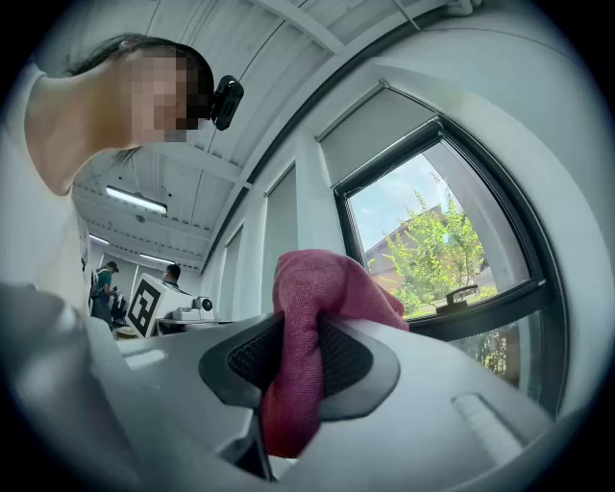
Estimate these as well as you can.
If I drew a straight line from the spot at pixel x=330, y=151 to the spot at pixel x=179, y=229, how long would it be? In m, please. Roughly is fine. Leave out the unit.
3.25
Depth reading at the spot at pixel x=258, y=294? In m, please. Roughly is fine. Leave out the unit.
1.16
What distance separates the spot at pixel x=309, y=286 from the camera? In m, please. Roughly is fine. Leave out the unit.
0.11
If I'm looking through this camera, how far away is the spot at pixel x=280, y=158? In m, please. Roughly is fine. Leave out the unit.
1.33
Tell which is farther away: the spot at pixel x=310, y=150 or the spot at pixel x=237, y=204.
spot at pixel x=237, y=204
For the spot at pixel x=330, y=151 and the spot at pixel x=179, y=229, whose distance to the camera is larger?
spot at pixel x=179, y=229
